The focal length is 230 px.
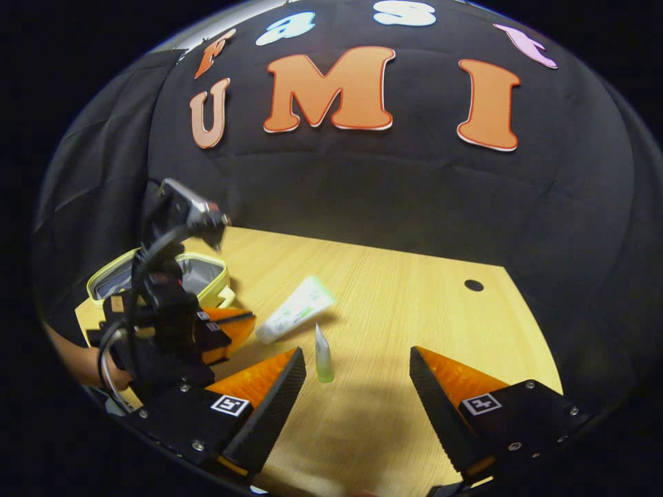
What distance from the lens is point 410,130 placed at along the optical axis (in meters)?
0.436

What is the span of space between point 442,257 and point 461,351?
363 millimetres

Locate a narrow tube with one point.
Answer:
[323,353]

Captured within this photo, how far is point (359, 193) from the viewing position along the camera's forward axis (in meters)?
0.584

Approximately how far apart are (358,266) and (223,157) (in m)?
0.640

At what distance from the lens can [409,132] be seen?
17.34 inches

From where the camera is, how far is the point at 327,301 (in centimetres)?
29.9

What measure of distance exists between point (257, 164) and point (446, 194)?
1.863ft

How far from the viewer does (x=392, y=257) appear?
24.09 inches

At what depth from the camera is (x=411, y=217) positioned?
0.566 m

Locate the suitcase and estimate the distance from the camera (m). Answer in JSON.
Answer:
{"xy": [200, 273], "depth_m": 0.514}

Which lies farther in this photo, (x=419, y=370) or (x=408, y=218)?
(x=408, y=218)

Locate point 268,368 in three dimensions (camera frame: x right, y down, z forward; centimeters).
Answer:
(-4.1, 8.2, 11.4)

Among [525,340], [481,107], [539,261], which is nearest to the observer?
[525,340]

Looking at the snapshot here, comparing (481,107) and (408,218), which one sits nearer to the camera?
(481,107)

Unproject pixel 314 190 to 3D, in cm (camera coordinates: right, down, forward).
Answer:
(-5.2, -19.1, 63.1)

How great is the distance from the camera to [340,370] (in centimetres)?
29.2

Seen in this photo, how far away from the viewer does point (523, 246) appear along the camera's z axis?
0.461 metres

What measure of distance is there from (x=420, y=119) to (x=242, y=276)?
2.042ft
